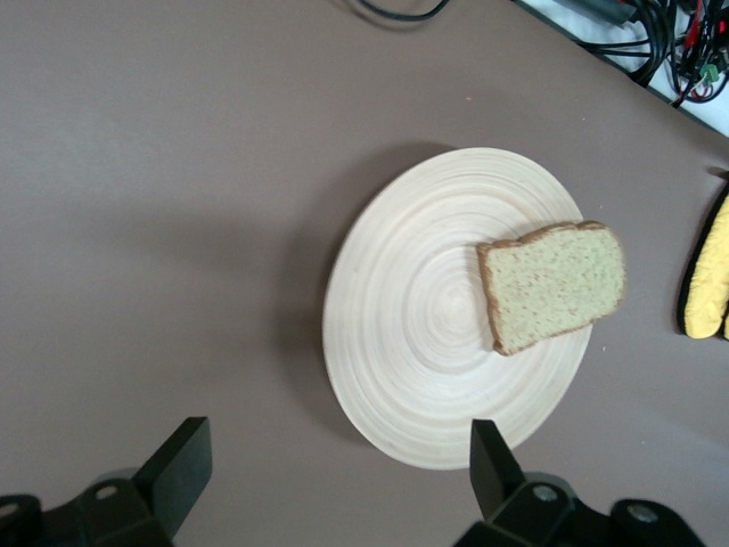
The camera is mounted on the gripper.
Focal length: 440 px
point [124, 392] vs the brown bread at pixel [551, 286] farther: brown bread at pixel [551, 286]
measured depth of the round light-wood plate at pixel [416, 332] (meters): 0.421
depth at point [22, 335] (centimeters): 29.5
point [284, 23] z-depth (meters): 0.336
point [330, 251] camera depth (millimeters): 384
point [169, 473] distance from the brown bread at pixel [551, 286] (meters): 0.401
